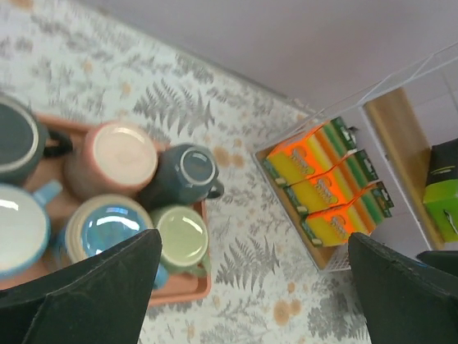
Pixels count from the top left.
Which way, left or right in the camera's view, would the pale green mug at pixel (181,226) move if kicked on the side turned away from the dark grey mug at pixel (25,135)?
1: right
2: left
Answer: 2
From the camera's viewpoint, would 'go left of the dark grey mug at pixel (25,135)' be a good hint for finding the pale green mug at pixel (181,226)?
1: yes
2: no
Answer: 2
